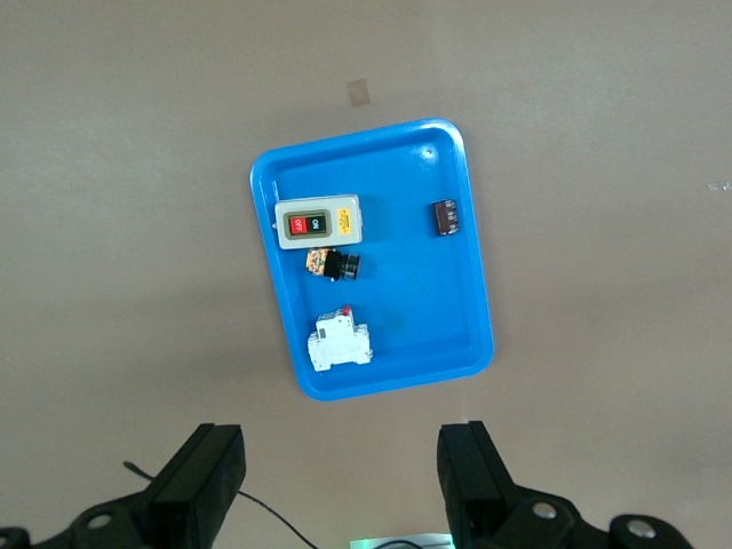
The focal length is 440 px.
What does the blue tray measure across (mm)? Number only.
261
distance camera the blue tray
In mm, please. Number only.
595
